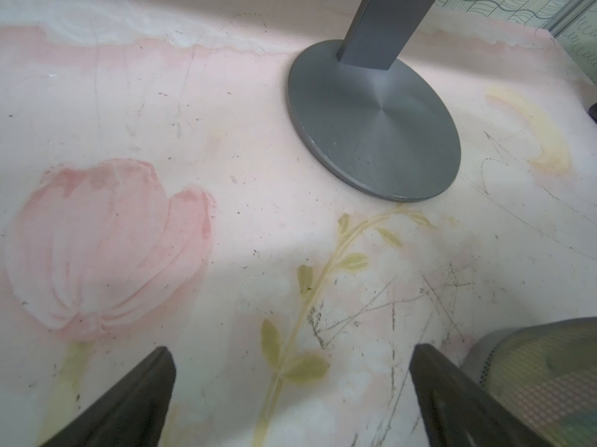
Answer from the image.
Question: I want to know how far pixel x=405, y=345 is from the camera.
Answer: I'd say 0.179 m.

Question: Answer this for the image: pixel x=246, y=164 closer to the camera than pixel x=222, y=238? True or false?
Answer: False

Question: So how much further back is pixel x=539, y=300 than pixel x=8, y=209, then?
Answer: The gap is 0.093 m.

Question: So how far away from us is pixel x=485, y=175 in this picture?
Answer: About 0.283 m.

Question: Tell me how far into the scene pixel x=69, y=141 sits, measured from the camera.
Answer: About 0.164 m from the camera.

